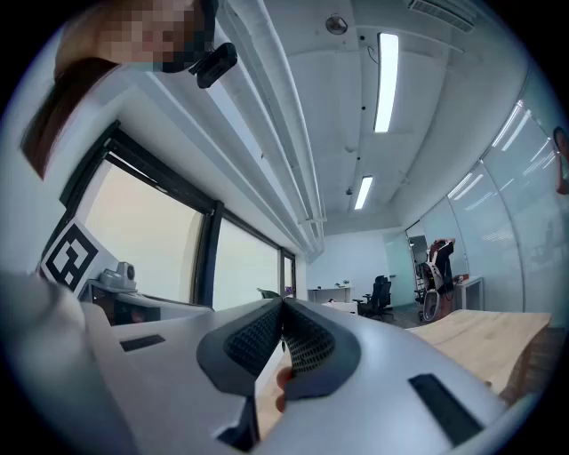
**need distance the spot at [343, 235] to the spot at [208, 252]
A: 153.1 in
B: 73.5 in**
A

**need distance the spot at [228, 266] to the spot at [228, 291]
A: 18.9 in
B: 38.3 in
C: 9.4 in**
C

**need distance the spot at [183, 127] to the spot at [243, 279]
A: 16.3 in
B: 97.9 in
C: 53.8 in
D: 29.6 in**
C

**Let me know the depth of the spot at [208, 252].
A: 22.3 in
B: 51.0 in
C: 33.7 in
D: 77.1 in**
C

**Guess how far the spot at [183, 127] is from the lens.
A: 34.1 in
B: 5.0 in
C: 9.5 in
D: 18.0 in**
D

**Give me the depth of the spot at [388, 134].
A: 153.8 in
B: 70.5 in
C: 335.5 in
D: 32.3 in**
B

**How far does the camera sit from the spot at [243, 279]?
A: 15.9 in
B: 53.0 in
C: 29.0 in**
B

